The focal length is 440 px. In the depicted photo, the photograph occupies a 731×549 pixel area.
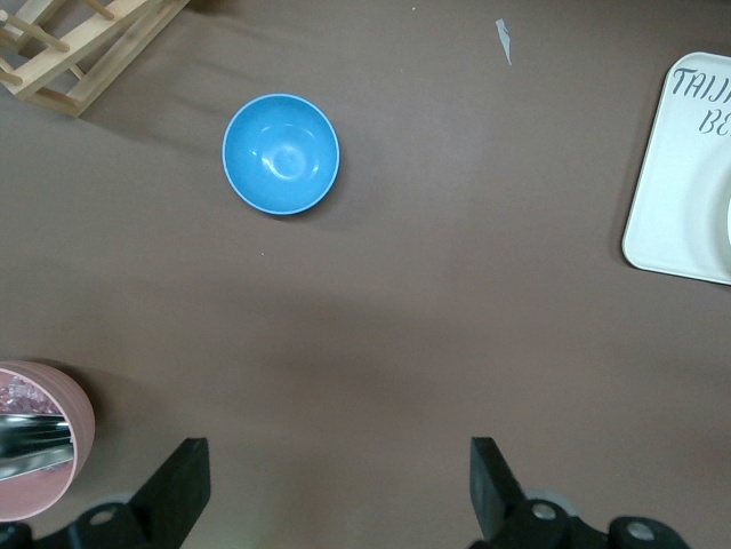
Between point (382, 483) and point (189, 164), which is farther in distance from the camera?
point (382, 483)

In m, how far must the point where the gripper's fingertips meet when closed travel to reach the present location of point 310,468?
0.503

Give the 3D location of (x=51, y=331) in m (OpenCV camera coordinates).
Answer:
(-0.428, 0.069, 0.591)

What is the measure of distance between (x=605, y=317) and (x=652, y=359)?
0.295ft

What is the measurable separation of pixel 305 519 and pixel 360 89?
0.589 meters

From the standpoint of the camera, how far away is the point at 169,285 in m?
0.581

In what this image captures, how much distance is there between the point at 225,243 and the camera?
1.876 feet

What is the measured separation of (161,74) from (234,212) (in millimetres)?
187

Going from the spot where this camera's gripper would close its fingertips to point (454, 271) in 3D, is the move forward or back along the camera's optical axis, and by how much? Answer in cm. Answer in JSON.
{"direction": "forward", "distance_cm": 41.2}

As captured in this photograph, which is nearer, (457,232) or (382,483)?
(457,232)

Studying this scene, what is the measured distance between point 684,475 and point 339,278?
0.554 meters

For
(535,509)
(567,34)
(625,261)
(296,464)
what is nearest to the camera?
(535,509)

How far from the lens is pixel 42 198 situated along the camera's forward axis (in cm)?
56.4

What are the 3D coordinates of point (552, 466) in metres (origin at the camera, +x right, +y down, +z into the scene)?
(0.256, 0.261, 0.616)

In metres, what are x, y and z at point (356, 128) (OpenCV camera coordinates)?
(-0.015, -0.187, 0.549)

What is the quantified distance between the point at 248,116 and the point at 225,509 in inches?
21.10

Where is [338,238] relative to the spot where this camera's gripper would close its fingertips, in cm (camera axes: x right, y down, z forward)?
(-2.9, -11.5, 40.6)

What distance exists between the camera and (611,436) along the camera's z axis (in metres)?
0.608

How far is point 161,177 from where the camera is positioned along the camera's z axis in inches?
22.02

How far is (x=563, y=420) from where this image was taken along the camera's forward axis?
606mm

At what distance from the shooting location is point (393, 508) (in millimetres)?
627

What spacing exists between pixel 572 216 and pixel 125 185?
1.883 ft

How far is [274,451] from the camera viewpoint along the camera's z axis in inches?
24.22

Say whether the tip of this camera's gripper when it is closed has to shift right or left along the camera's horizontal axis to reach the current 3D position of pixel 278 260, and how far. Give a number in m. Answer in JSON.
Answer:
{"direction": "left", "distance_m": 0.108}

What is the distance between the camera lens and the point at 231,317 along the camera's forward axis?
23.11 inches

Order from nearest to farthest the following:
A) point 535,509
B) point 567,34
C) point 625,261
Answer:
point 535,509 → point 567,34 → point 625,261

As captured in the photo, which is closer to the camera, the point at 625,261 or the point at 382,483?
the point at 625,261
